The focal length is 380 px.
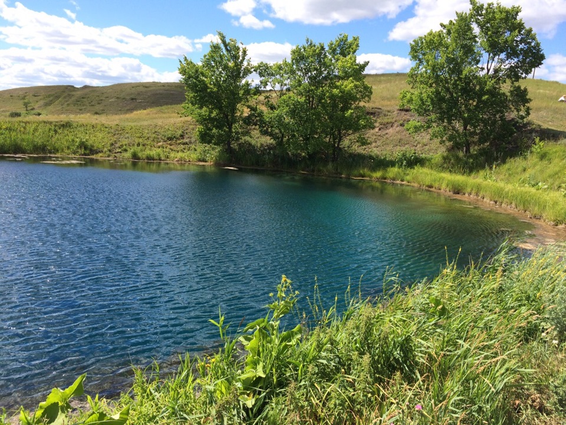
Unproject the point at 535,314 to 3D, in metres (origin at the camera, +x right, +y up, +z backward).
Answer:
(4.48, -1.81, -6.70)

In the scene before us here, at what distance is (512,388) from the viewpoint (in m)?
4.68

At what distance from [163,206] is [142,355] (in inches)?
554

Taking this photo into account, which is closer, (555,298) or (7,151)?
(555,298)

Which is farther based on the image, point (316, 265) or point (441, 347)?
point (316, 265)

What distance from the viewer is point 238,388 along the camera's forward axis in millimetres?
4645

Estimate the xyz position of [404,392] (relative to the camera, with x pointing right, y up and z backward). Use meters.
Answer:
(1.44, -2.13, -4.47)

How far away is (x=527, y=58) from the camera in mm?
29609

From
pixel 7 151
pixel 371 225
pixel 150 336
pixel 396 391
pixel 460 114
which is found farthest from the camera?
pixel 7 151

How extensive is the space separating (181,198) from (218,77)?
788 inches

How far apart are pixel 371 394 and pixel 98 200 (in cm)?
2020

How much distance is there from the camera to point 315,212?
2116 centimetres

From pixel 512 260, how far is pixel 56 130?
170 ft

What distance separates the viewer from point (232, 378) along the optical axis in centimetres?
501

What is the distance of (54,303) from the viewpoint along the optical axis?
9.13m

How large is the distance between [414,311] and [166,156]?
4198cm

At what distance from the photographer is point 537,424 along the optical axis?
4.25m

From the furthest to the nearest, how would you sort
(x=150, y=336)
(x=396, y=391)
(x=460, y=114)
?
(x=460, y=114) → (x=150, y=336) → (x=396, y=391)

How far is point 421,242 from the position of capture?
51.9 ft

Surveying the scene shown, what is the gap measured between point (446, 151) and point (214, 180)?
21.6m

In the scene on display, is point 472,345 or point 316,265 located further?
point 316,265

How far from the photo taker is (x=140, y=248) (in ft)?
44.3

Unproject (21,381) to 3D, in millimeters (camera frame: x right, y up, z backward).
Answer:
(-4405, -2836, -6352)
